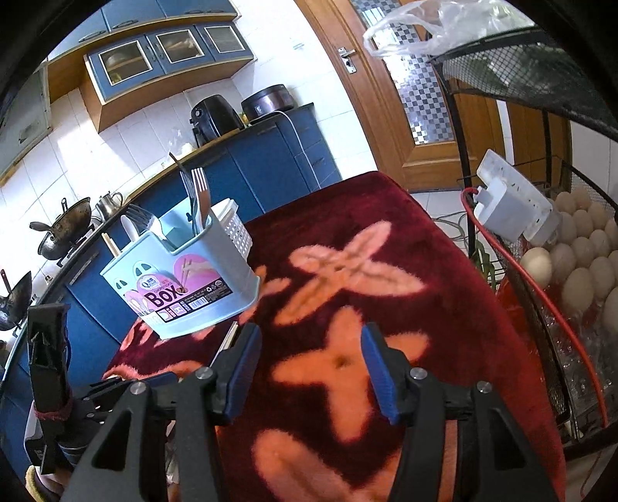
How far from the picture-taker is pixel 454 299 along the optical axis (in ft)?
0.492

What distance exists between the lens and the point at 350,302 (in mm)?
202

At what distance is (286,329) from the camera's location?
209 millimetres

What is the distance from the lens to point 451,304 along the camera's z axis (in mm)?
148

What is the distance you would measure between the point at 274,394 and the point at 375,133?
4.853 ft

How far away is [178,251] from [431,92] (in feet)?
4.621

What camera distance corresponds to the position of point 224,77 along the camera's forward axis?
1259mm

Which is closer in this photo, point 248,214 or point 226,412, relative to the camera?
point 226,412

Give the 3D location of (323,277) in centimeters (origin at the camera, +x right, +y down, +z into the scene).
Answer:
(1.5, 0.9, 25.2)

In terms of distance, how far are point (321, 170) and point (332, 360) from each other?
4.731 ft

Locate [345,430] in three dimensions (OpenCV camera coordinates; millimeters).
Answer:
(21, 96, 114)

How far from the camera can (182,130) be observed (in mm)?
1007

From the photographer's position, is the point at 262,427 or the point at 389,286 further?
the point at 389,286

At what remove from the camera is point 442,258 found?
0.192m

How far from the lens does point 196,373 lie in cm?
7.3

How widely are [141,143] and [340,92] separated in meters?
1.225

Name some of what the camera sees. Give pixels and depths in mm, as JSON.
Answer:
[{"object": "dark red blanket", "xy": [444, 294], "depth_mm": 159}]

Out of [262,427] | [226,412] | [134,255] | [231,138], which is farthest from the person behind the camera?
[231,138]
